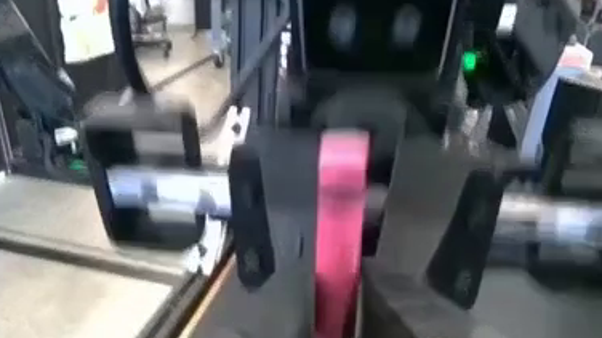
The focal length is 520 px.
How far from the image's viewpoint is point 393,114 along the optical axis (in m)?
0.162

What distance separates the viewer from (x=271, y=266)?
0.526 feet

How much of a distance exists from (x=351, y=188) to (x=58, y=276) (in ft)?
5.923

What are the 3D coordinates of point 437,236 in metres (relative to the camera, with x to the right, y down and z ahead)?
(0.034, 0.017, 0.131)

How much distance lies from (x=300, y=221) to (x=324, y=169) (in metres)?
0.057

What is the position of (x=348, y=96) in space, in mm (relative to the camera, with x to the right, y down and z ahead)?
(15, -23, 170)

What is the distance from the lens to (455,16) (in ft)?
0.504

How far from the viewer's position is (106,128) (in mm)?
162

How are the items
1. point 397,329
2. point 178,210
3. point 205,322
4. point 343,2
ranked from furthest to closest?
point 205,322 → point 178,210 → point 343,2 → point 397,329

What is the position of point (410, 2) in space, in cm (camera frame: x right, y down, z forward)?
(3.1, -4.7, 15.1)

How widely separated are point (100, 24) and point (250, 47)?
271.5 centimetres

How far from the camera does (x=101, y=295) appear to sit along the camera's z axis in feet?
5.240

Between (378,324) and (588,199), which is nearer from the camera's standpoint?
(378,324)

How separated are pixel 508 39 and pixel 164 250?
17.1 centimetres

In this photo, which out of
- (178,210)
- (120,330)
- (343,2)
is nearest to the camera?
(343,2)

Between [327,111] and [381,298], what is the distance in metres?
0.089

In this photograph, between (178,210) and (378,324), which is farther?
(178,210)

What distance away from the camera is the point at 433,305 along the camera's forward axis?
0.085 meters

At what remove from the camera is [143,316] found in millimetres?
1521

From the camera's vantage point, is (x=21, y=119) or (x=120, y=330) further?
(x=120, y=330)

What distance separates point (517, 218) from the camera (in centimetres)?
15.6

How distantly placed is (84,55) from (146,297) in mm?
1701

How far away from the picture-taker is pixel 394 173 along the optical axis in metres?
0.148
